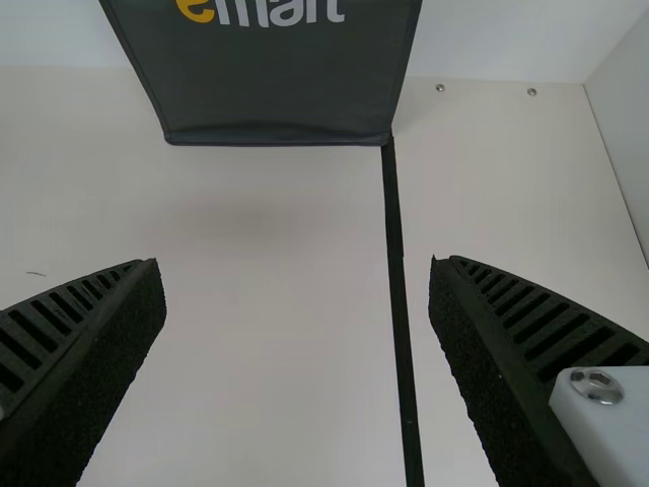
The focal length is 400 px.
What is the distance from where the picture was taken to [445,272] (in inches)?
4.13

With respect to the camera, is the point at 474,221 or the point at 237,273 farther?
the point at 474,221

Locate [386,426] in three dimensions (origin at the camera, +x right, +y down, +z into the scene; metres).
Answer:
(0.061, 0.182, 0.393)

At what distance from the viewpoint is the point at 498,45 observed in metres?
0.55

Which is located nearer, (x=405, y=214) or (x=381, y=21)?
(x=381, y=21)

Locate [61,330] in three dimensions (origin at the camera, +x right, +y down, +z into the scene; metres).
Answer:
(-0.055, 0.018, 0.082)

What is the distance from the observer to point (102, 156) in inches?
20.21

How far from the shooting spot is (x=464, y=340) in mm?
90

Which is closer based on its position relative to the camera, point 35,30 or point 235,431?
point 235,431

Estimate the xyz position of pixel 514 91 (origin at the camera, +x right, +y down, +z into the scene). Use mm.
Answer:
(285, -228, 595)

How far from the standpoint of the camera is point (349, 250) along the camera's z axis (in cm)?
47.2

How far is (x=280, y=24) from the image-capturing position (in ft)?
1.18

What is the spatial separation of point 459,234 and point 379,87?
0.652ft

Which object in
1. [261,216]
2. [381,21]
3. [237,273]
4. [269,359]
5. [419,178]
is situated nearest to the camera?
[381,21]

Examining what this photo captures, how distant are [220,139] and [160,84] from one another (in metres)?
0.10

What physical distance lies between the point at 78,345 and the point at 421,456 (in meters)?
0.39

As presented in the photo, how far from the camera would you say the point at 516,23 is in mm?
520

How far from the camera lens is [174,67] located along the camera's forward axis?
1.363 ft

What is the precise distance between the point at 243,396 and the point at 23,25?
21.83 inches

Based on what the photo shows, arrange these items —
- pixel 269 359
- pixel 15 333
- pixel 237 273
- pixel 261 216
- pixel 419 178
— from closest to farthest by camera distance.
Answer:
pixel 15 333 < pixel 269 359 < pixel 237 273 < pixel 261 216 < pixel 419 178

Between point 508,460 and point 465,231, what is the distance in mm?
444

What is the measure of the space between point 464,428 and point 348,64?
38.9 centimetres

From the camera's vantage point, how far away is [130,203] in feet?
1.59
